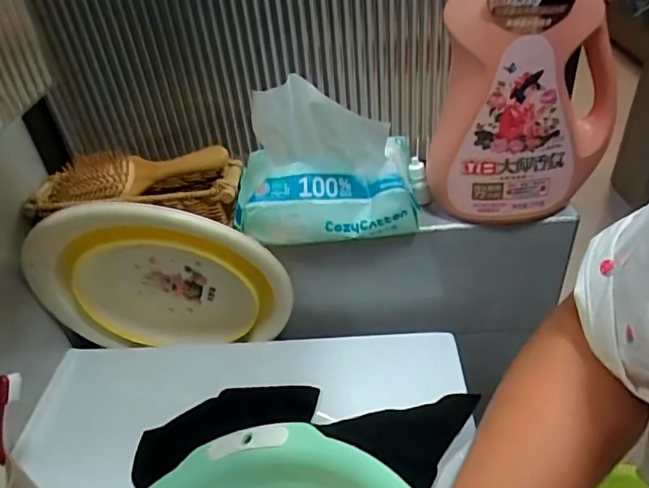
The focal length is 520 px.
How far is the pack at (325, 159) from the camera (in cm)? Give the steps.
Edge pixels: (234, 216), (418, 216)
Real size ≈ 20.0 cm
Apparent size = 418 - 234 = 184 px
Depth = focal length × real size / apparent size = 520 × 20.0 / 184 = 56.5 cm
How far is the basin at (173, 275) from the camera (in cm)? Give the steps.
Edge pixels: (23, 274), (288, 274)
Real size ≈ 30.4 cm
Apparent size = 288 - 23 = 265 px
Depth = focal length × real size / apparent size = 520 × 30.4 / 265 = 59.7 cm
